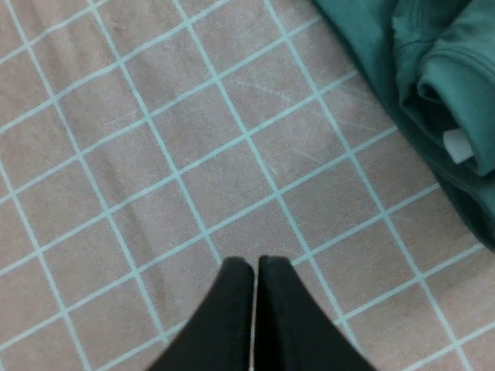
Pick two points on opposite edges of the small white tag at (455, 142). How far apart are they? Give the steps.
Actual size ≈ 1.7 cm
Opposite edges: (449, 130), (465, 161)
Size in the image = sqrt((465 - 449)^2 + (161 - 130)^2) = 35 px
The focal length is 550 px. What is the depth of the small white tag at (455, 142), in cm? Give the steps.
Distance from the camera = focal length * actual size / size in the image = 550 * 1.7 / 35 = 26.7 cm
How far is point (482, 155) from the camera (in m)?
0.247
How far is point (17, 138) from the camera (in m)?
0.341
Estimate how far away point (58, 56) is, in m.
0.343
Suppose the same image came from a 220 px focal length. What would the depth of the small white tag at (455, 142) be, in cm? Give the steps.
Distance from the camera = focal length * actual size / size in the image = 220 * 1.7 / 35 = 10.7 cm
